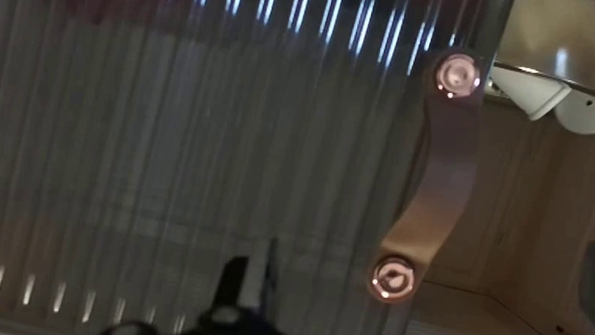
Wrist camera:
I want to know how far the brown strap handle at (x=449, y=164) is from the camera. I need it in centimetres.
Around 19.4 centimetres.

I'd like to know which is nearer the camera: pixel (x=489, y=250) or pixel (x=372, y=260).
Pixel (x=372, y=260).

Which is more close to camera, pixel (x=161, y=330) or pixel (x=516, y=174)?
Pixel (x=161, y=330).

What's the camera's distance to pixel (x=195, y=96) (centimetres)?
Around 21.7 centimetres.

I'd like the distance from the camera to pixel (x=219, y=121). I need it in centimetres.
Around 21.8 centimetres.

What's the 3D distance pixel (x=161, y=330) to the brown strap handle at (x=449, y=164) (centimetres)?
Around 13.2 centimetres.

Looking at this photo, what's the depth of pixel (x=365, y=35) (centimetres)?
Around 20.8 centimetres.

So how far is pixel (x=219, y=121) from pixel (x=365, y=35) (centimetres)?
Around 6.5 centimetres.

